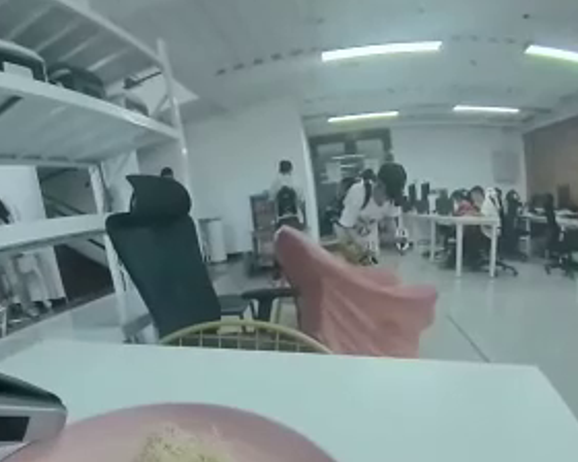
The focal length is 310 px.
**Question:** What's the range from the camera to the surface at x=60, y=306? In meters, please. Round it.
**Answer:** 2.9 metres

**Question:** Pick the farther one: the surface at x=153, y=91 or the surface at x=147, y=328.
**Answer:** The surface at x=153, y=91

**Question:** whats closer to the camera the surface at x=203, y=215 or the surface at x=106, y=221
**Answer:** The surface at x=106, y=221

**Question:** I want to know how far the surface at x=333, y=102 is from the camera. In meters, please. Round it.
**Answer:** 5.7 metres

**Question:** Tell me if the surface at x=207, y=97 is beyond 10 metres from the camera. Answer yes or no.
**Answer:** No

